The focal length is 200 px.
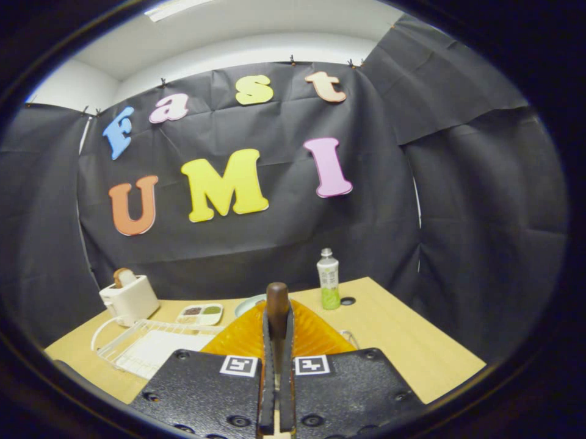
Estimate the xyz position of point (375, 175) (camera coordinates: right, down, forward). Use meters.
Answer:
(0.383, -0.232, 0.837)

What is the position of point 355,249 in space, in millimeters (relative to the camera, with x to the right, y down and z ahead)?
(283, 153, 846)

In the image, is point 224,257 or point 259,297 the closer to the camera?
point 259,297

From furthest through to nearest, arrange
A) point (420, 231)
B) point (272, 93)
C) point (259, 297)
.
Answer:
point (420, 231) > point (272, 93) > point (259, 297)

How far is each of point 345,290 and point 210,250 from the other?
55.9 cm

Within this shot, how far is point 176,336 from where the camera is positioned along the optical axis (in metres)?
0.363

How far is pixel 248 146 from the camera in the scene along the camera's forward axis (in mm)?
761

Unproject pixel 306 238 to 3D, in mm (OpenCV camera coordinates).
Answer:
(55, 88, 814)

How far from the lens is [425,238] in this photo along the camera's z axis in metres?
0.828

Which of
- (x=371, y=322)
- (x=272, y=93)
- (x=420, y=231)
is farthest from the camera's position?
(x=420, y=231)

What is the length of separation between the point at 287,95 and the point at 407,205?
0.850 m

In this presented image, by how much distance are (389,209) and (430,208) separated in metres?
0.219

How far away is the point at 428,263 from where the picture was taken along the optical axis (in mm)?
808

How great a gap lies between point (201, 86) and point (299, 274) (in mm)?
1177

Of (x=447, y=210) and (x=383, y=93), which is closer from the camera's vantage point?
(x=447, y=210)

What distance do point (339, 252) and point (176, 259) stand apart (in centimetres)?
72.0

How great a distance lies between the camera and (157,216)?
0.713m

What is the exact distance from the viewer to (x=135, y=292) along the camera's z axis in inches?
17.48

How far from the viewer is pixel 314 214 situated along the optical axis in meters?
0.814

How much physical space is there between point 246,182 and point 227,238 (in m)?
0.274

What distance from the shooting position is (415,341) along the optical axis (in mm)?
275

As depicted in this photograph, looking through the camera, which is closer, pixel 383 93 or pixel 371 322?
pixel 371 322

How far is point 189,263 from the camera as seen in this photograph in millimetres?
746
